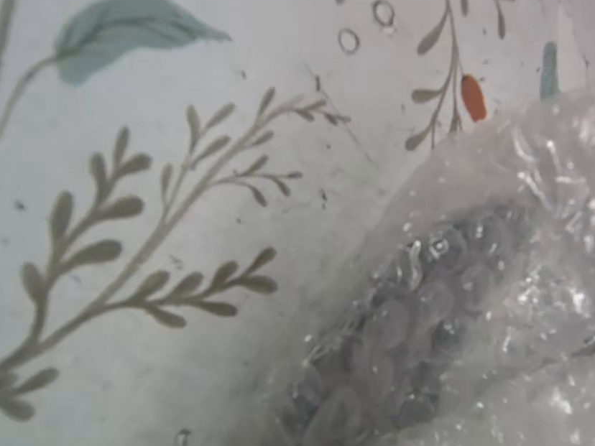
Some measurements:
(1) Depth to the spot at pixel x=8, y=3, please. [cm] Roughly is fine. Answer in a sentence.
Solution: It's roughly 9 cm from the lens.
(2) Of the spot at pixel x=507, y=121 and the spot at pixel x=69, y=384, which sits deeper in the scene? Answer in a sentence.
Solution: The more distant is the spot at pixel x=507, y=121.
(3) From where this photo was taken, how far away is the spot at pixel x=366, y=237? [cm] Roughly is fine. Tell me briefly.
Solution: 11 cm, roughly.
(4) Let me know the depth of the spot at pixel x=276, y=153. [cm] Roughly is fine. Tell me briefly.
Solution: Estimated at 10 cm.
